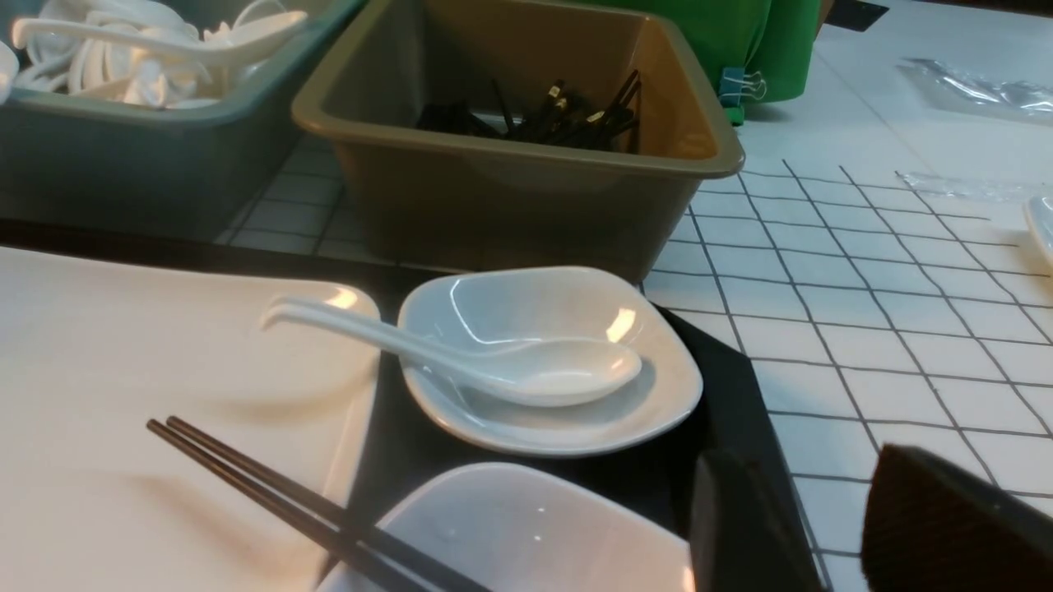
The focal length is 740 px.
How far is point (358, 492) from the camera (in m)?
0.277
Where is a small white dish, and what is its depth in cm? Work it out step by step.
Location: (521, 529)
Opposite edges: (381, 527), (660, 527)
Span in the image = 660 - 381 = 279 px
Actual span: about 9.4 cm
Distance from the camera = focal length * actual span / span in the image = 740 * 9.4 / 279 = 24.9 cm
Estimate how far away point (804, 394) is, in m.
0.379
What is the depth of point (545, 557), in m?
0.253
